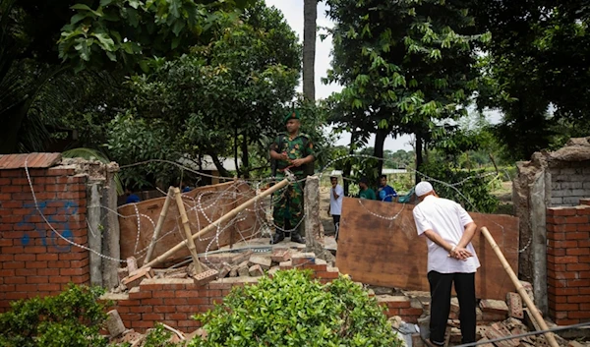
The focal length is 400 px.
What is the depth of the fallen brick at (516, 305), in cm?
435.9
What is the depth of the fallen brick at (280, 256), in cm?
472.7
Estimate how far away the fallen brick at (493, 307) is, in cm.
438.3
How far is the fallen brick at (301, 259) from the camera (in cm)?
442.6
